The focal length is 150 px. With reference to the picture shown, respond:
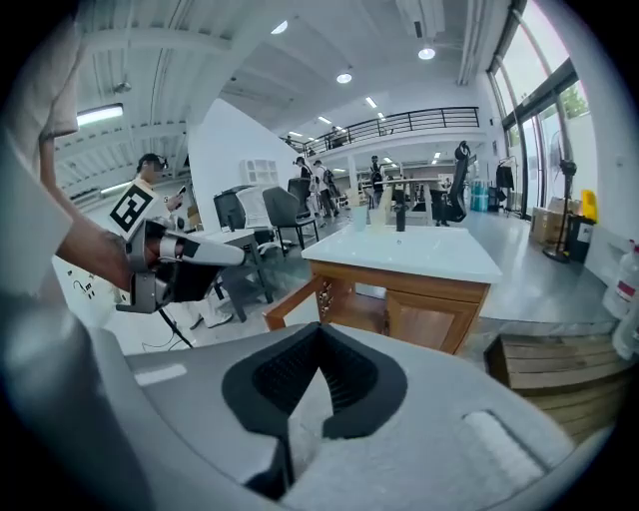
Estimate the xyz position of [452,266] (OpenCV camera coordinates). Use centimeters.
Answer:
(31.5, 3.4, 28.7)

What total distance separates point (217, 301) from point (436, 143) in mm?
6823

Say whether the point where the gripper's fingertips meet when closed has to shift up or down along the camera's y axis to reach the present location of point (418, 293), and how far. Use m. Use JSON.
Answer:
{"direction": "down", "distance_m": 0.061}

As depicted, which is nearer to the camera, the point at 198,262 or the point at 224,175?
the point at 198,262

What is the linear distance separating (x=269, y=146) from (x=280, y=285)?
12.905ft

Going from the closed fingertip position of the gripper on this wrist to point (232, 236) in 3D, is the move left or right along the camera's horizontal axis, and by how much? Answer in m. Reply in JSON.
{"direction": "left", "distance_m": 0.748}

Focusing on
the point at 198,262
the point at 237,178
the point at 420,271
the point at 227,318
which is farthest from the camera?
the point at 237,178

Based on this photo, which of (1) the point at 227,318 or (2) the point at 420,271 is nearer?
(2) the point at 420,271

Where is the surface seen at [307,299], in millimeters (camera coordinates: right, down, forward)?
(-43, 174, 538)

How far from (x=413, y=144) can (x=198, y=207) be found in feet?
20.240

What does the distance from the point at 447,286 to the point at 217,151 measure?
3.800m

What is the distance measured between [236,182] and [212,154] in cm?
76.2

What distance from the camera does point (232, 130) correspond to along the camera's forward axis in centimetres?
258.1

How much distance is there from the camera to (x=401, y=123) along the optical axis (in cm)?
380.6

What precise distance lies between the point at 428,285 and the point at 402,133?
5.913 m

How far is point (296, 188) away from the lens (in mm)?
2062

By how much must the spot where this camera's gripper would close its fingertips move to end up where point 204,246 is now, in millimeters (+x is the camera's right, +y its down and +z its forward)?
(-129, -61, 48)

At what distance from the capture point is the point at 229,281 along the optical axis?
1147 mm

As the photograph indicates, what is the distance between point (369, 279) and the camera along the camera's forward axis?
0.438 metres

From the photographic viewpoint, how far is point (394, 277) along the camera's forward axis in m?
0.388

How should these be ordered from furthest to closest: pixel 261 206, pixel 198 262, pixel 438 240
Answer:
1. pixel 261 206
2. pixel 438 240
3. pixel 198 262

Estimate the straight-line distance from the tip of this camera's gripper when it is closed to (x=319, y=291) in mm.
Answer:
497

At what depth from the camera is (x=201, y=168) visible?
82.93 inches

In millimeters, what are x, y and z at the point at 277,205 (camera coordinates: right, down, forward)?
(-416, -473, 1439)

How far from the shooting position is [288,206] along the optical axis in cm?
141.1

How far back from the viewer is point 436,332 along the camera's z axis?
370 millimetres

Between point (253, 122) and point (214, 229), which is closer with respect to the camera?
point (214, 229)
